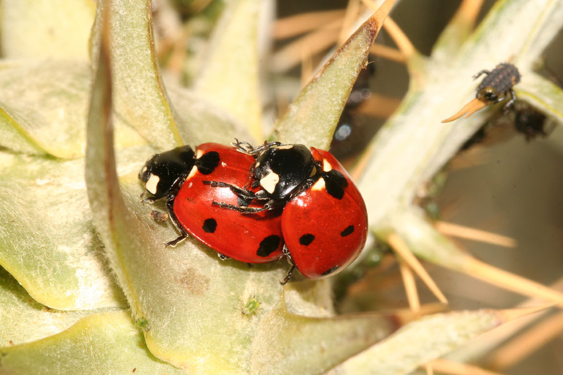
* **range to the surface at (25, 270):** 3.3 centimeters
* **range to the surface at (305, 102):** 3.7 centimeters
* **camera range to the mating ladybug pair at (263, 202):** 3.9 centimeters
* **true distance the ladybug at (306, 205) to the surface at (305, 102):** 0.5 centimeters
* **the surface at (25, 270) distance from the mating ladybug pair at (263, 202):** 1.1 centimeters
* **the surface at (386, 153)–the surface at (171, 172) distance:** 1.4 centimeters
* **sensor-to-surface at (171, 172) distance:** 3.7 centimeters
